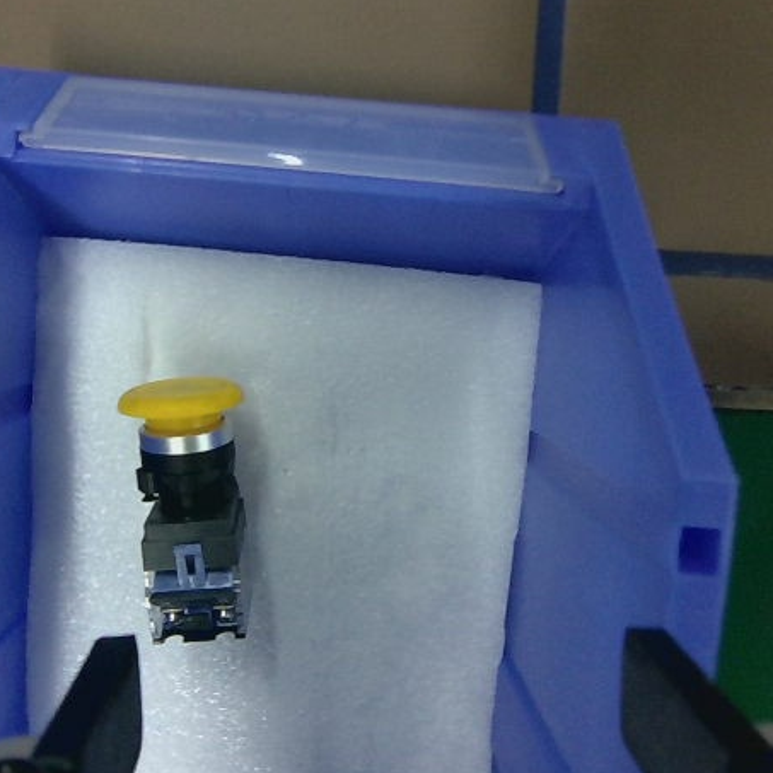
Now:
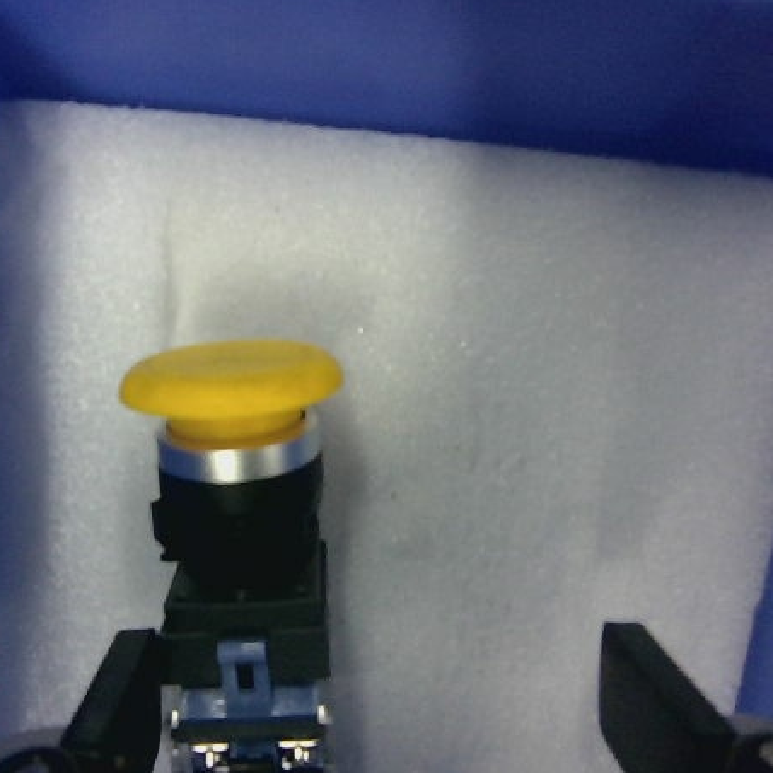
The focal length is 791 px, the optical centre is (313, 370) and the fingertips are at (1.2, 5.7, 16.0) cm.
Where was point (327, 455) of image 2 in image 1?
[239, 443]
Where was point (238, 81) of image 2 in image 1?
[184, 228]
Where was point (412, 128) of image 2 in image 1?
[288, 252]
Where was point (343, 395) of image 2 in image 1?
[251, 409]
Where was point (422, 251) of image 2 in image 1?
[297, 324]
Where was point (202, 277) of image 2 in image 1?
[166, 340]
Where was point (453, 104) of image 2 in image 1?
[309, 240]
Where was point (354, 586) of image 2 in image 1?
[263, 526]
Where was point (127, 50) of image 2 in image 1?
[119, 213]
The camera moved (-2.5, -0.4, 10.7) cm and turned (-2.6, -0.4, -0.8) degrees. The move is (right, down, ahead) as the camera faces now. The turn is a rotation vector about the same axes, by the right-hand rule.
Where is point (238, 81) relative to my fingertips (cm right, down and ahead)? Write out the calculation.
Match in image 1: (184, 228)
Lens distortion: small
Without the rotation = (184, 228) rotated by (2.6, 0.4, 0.8) degrees = (191, 189)
Disparity in y = 189 - 81 = 108 px
Pixels from centre = 189 - 370 = -181 px
Depth = (focal length × move down - pixels from centre × move ahead) / disparity = (791 × (-0.4) - (-181) × 10.7) / 108 = (-316.4 - (-1936.7)) / 108 = 1620.3 / 108 = 15.0 cm
Right of the camera = (x - centre x) × depth / focal length = (238 - 313) × 15.0 / 791 = -1.4 cm
Down from the camera = (y - centre y) × depth / focal length = (81 - 370) × 15.0 / 791 = -5.5 cm
Offset = (right, down, depth) - fingertips = (-1.4, -5.5, 15.0) - (1.2, 5.7, 16.0) = (-2.6, -11.2, -1.0) cm
Would the fingertips close on that exact spot? no
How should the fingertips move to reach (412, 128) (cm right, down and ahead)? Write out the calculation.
Match in image 1: (288, 252)
Lens distortion: small
Without the rotation = (288, 252) rotated by (2.6, 0.4, 0.8) degrees = (295, 215)
Disparity in x = 295 - 412 = -117 px
Pixels from centre = 295 - 313 = -18 px
Depth = (focal length × move right - pixels from centre × move ahead) / disparity = (791 × (-2.5) - (-18) × 10.7) / (-117) = (-1977.5 - (-192.6)) / (-117) = -1784.9 / (-117) = 15.3 cm
Right of the camera = (x - centre x) × depth / focal length = (412 - 313) × 15.3 / 791 = 1.9 cm
Down from the camera = (y - centre y) × depth / focal length = (128 - 370) × 15.3 / 791 = -4.7 cm
Offset = (right, down, depth) - fingertips = (1.9, -4.7, 15.3) - (1.2, 5.7, 16.0) = (0.7, -10.4, -0.7) cm
Would the fingertips close on that exact spot? no
